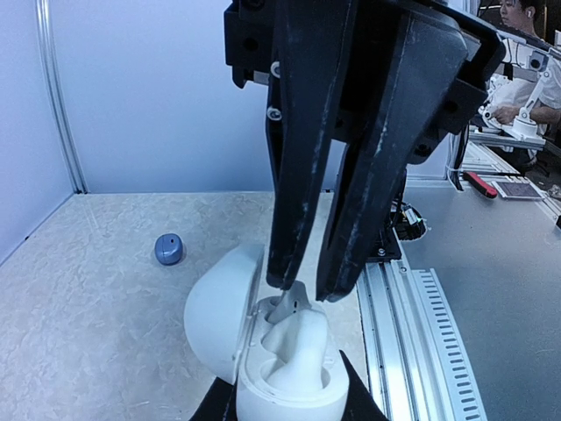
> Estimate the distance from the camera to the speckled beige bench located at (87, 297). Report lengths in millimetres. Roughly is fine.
408 millimeters.
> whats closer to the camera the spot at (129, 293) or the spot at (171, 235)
The spot at (129, 293).
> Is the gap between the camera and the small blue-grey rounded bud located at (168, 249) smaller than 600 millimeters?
Yes.
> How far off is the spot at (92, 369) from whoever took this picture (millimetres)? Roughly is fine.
302 millimeters.
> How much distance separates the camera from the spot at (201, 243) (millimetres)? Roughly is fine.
526 millimeters.
